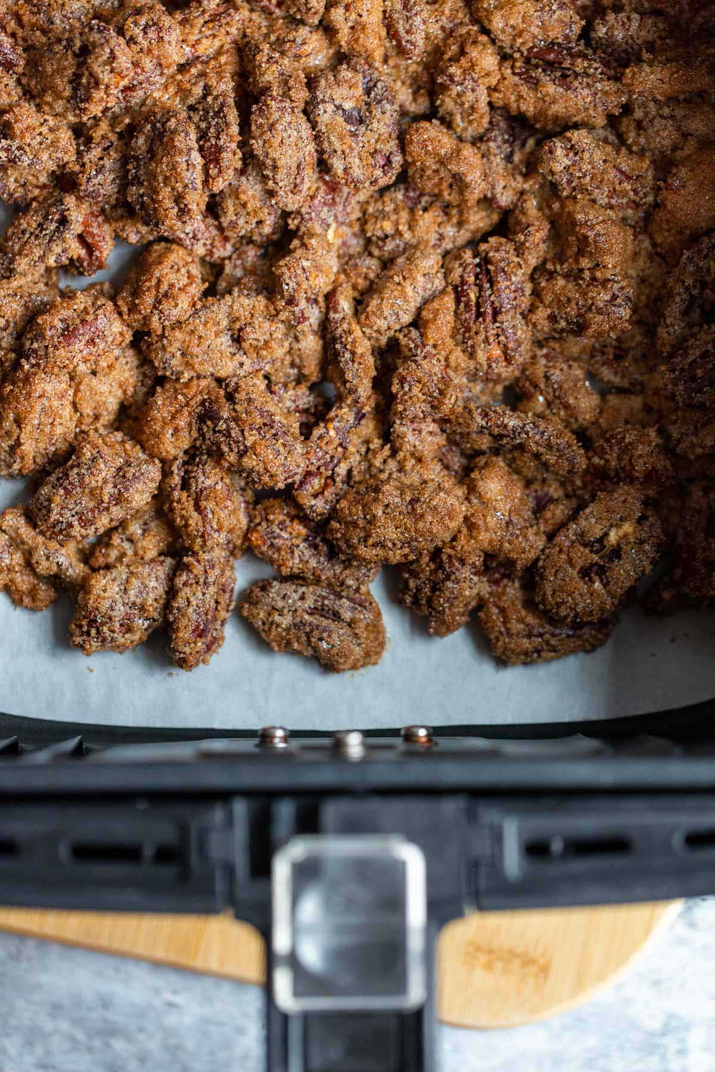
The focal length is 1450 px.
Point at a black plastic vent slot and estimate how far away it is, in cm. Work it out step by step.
Location: (124, 853)
Edges: (70, 852), (180, 856)
Size in the image = sqrt((180 - 70)^2 + (856 - 852)^2) = 110 px
Actual size: about 2.6 cm
Distance from the camera = focal length * actual size / size in the image = 1450 * 2.6 / 110 = 34.3 cm
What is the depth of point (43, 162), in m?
0.43
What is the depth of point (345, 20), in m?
0.42
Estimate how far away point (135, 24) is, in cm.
41.5
